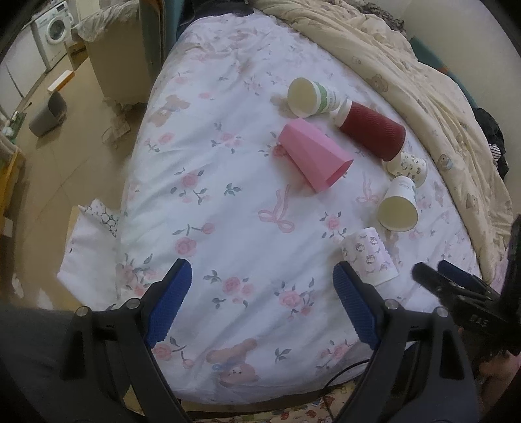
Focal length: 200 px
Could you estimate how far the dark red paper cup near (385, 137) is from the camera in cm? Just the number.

29.3

